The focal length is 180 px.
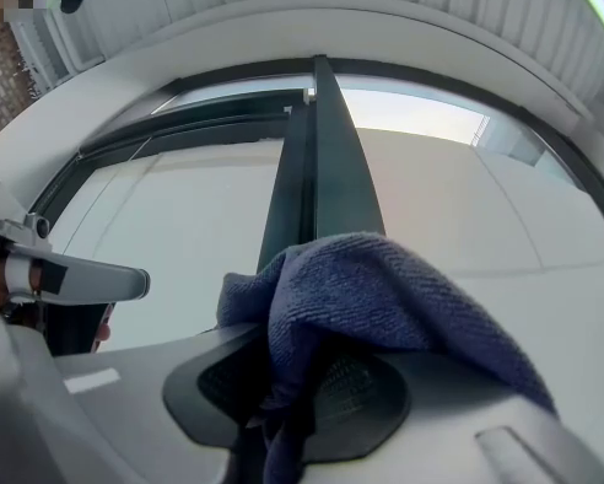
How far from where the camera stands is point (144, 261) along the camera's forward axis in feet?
0.819

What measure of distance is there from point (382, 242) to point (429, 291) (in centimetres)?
2.9

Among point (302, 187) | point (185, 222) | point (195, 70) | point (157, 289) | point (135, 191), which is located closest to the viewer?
point (302, 187)

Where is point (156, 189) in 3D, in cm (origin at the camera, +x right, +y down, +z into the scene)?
(-32.8, -11.6, 34.1)

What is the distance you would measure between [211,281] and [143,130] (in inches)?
18.97

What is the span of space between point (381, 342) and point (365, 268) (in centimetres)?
3.4

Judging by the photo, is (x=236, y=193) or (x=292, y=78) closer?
(x=236, y=193)

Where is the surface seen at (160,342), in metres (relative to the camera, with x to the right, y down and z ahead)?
(-0.181, 0.132, 0.187)

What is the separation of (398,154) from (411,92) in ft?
3.119

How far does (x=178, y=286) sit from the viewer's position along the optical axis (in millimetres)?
228

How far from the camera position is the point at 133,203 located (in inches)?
12.80

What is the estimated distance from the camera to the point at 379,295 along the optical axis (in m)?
0.077

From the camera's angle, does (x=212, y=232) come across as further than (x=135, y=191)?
No

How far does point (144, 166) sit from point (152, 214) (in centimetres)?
24.1

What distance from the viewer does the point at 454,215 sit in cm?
27.8

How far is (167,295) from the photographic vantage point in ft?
0.725

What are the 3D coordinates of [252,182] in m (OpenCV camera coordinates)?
(-0.094, -0.113, 0.333)

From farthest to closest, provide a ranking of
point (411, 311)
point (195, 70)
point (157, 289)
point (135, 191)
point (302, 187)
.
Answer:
point (195, 70) > point (135, 191) > point (157, 289) > point (302, 187) > point (411, 311)

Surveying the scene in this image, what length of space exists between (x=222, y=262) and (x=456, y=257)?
0.344 m

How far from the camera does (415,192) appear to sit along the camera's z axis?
12.14 inches

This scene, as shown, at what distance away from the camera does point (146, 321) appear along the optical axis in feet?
0.656

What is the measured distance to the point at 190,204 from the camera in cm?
31.1

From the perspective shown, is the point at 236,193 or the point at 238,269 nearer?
the point at 238,269
